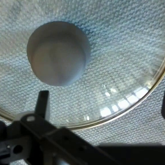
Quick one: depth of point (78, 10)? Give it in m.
0.217 meters
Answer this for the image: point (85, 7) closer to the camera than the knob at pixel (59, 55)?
No
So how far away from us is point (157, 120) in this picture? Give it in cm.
31.3 centimeters
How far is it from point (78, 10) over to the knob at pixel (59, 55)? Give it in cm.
6.2 centimeters
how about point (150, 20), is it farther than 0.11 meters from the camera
Yes
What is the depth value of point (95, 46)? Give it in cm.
24.2 centimeters
